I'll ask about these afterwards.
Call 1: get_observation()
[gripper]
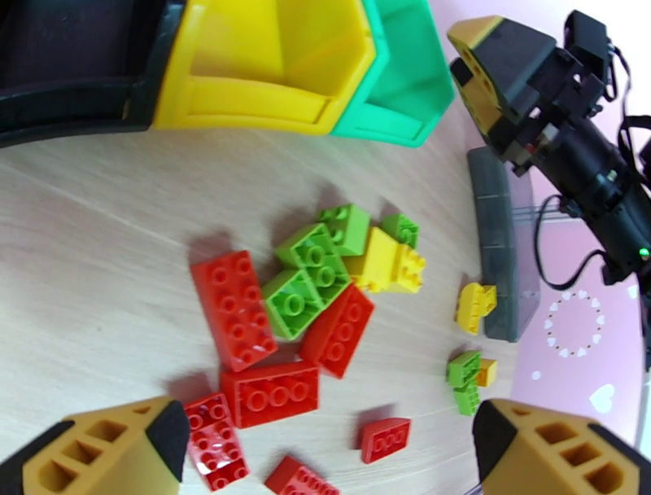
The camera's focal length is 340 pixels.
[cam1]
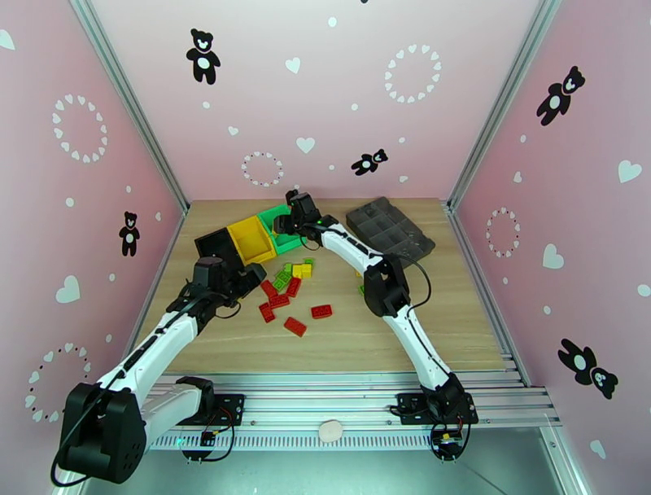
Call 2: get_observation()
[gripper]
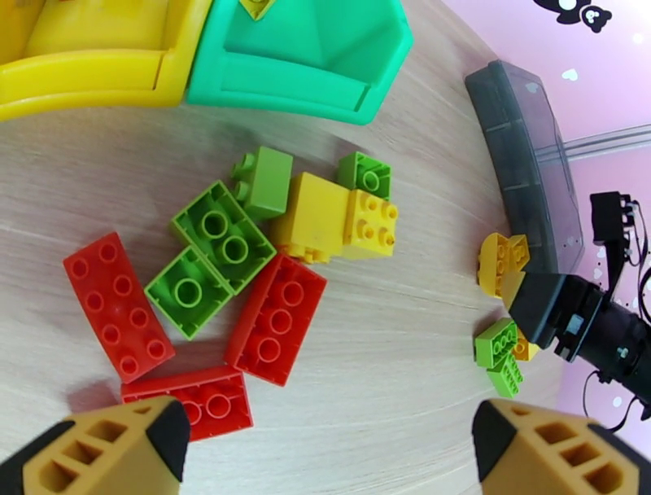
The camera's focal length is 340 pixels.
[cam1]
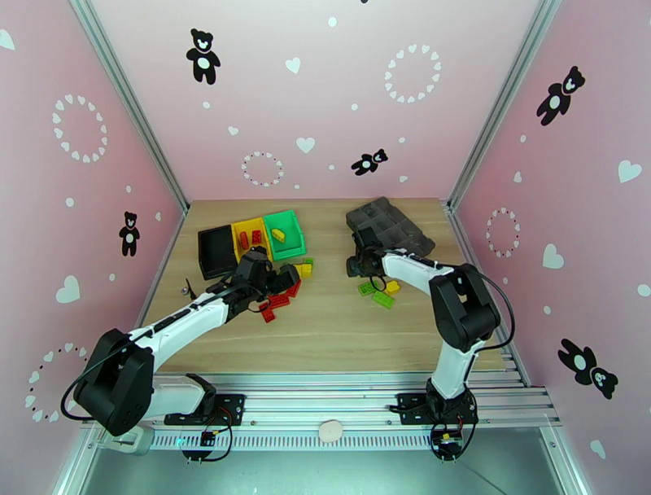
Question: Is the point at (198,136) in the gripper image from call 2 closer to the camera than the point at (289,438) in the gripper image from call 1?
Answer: Yep

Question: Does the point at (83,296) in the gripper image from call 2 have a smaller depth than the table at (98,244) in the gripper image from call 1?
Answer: Yep

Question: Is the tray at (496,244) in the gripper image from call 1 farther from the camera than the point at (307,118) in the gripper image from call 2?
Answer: Yep

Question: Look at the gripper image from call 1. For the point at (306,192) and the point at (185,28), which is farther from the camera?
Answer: point at (306,192)

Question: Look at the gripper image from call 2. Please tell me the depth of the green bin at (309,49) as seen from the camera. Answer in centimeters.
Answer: 22.0

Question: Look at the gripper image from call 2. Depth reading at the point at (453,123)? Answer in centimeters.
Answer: 32.2

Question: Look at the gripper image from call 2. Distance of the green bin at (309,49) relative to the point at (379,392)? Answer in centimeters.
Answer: 25.9

